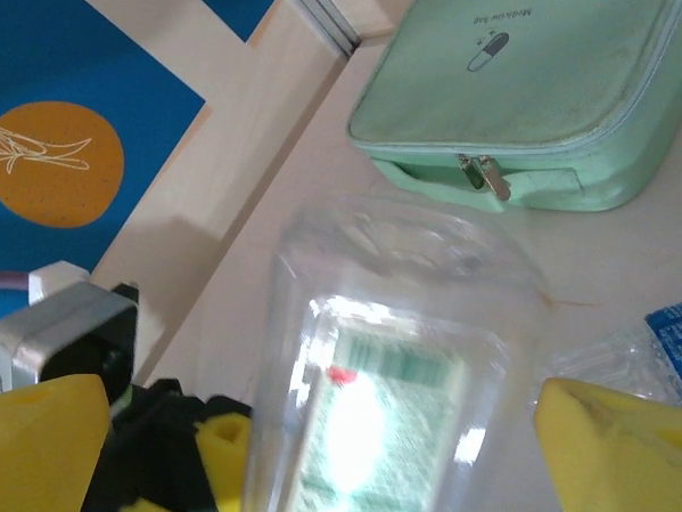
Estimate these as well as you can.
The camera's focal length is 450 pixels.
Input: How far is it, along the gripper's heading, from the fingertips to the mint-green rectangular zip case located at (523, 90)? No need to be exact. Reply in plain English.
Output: The forward distance from the fingertips along the approach axis to the mint-green rectangular zip case located at (523, 90) is 0.27 m.
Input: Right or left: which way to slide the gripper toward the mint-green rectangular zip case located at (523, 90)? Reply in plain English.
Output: The mint-green rectangular zip case located at (523, 90) is positioned to the gripper's right.
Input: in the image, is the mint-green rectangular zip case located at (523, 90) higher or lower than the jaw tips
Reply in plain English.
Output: In the image, the mint-green rectangular zip case located at (523, 90) appears higher than the jaw tips.
